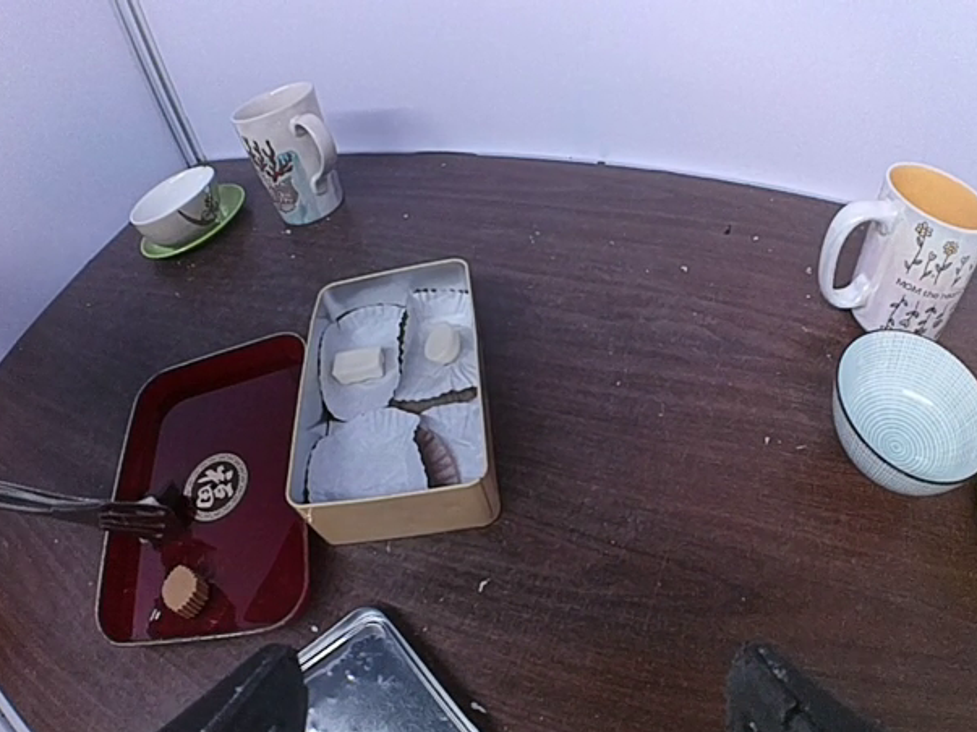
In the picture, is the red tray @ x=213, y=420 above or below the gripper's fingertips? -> The red tray @ x=213, y=420 appears above the gripper's fingertips in the picture.
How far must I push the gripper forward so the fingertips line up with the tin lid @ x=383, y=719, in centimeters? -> 9 cm.
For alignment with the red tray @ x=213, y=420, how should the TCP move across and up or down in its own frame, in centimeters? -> Shift 23 cm to the left and 10 cm down.
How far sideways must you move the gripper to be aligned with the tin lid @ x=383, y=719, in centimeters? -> Looks like 6 cm to the left.
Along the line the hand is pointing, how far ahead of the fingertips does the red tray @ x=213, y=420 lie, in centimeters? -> Approx. 29 cm.
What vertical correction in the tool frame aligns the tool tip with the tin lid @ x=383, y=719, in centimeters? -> Just 17 cm down.
